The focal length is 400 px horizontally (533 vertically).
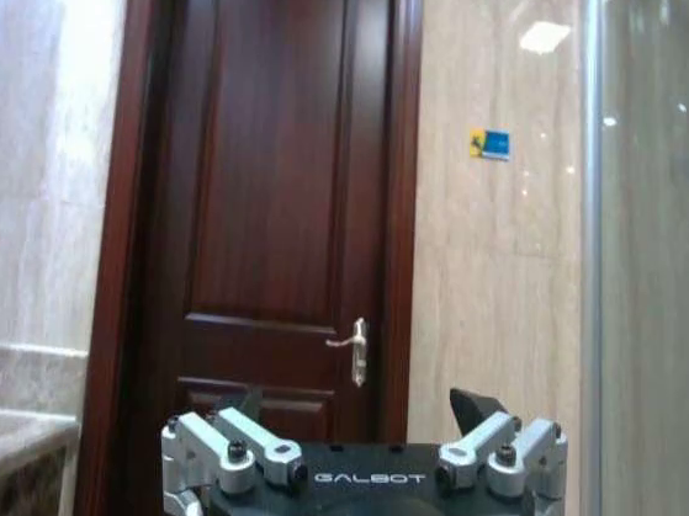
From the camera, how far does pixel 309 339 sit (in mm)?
1161

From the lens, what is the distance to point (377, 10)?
1.288m

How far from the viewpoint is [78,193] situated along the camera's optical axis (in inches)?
41.13

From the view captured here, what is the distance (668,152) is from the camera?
42.33 inches

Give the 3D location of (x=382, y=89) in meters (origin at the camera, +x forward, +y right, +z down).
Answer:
(1.262, 0.117, -0.394)

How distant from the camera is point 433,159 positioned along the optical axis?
3.780 feet

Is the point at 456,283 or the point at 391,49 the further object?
the point at 391,49

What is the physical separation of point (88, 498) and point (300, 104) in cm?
97.2

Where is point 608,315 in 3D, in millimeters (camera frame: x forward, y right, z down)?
(1078, 702, 116)

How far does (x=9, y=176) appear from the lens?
1.028m

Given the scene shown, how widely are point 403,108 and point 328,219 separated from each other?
1.054 feet

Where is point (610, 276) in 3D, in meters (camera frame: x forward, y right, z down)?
(1.093, 0.718, 0.038)

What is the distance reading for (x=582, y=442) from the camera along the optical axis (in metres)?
1.086

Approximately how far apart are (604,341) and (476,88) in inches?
24.82

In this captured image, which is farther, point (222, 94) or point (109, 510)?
point (222, 94)

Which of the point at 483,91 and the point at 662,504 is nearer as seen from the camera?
the point at 662,504

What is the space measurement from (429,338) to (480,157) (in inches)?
16.52

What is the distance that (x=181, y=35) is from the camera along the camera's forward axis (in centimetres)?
121.4

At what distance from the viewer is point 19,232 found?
1016 millimetres

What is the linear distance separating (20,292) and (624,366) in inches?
60.54

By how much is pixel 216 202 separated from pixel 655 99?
1229 millimetres
